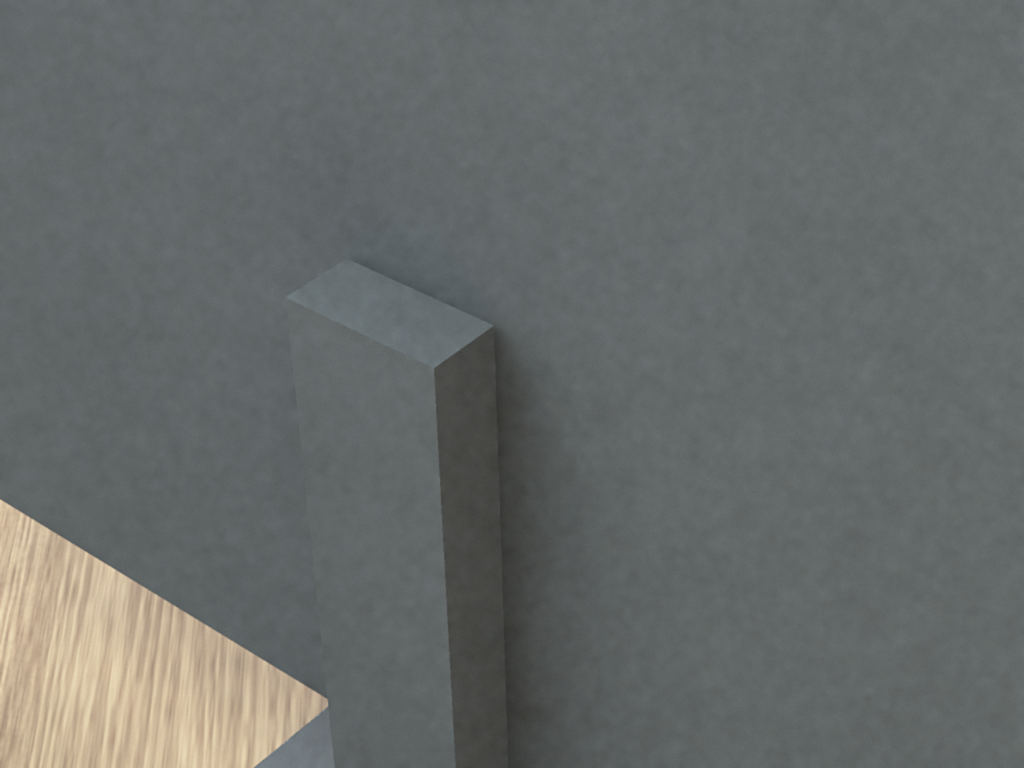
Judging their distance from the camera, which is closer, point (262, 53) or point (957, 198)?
point (957, 198)

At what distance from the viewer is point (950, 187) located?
1.447 ft

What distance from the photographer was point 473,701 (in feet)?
2.07

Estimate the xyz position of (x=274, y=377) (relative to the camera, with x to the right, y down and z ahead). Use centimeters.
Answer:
(-7.5, -0.2, 64.6)

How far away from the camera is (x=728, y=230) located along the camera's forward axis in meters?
0.49

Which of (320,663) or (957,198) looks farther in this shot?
(320,663)

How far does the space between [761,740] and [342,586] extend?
13.8 cm

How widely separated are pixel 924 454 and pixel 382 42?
0.18 metres

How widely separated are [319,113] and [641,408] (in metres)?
0.12

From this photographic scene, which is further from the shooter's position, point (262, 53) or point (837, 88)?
point (262, 53)

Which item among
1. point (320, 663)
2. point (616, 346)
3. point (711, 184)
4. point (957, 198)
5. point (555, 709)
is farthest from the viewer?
point (320, 663)

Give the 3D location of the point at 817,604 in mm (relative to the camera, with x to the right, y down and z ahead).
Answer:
(79, 57, 533)

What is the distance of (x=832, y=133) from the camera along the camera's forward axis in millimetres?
455

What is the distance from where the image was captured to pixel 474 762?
0.65 meters

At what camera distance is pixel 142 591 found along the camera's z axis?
0.89 meters

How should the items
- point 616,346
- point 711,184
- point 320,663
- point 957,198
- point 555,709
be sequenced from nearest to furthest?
1. point 957,198
2. point 711,184
3. point 616,346
4. point 555,709
5. point 320,663

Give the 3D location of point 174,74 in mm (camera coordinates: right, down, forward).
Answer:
(-99, -91, 603)

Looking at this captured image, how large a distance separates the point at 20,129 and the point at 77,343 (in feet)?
0.27

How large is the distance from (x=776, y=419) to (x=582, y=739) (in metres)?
0.16

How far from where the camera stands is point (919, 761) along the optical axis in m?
0.54

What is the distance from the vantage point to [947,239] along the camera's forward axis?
17.65 inches

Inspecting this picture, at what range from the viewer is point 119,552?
77.1 cm

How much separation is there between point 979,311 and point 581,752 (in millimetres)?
239
